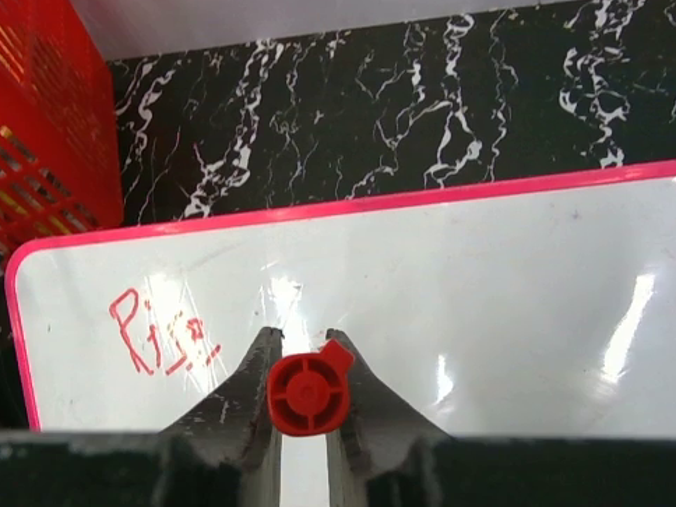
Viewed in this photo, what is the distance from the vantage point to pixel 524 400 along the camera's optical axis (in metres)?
0.221

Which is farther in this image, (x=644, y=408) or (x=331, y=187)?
(x=331, y=187)

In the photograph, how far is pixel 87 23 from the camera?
648 millimetres

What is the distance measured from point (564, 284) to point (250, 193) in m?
0.350

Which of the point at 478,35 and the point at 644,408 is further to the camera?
the point at 478,35

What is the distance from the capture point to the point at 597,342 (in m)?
0.213

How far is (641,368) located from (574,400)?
0.027 m

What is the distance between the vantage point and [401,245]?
22.9cm

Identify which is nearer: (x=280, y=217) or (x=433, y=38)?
(x=280, y=217)

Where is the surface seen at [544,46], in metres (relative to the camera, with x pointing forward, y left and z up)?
(0.516, -0.189, 0.189)

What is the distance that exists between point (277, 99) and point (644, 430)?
466 millimetres

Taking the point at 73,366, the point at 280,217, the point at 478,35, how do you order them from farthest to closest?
the point at 478,35, the point at 73,366, the point at 280,217

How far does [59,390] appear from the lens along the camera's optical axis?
27.6 centimetres

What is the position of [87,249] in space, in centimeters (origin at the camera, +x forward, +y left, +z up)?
(26.6, 12.5, 0.2)

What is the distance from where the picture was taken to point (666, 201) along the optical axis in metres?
0.205

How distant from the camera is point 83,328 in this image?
0.883 ft

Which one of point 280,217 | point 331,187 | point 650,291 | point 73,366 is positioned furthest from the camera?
point 331,187

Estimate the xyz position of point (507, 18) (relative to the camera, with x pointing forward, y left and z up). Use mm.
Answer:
(547, -165, 229)

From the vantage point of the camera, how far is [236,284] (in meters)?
0.248

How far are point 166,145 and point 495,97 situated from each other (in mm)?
335

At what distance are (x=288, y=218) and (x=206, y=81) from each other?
0.444 metres

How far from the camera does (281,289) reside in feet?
0.797

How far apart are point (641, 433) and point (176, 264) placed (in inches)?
8.17
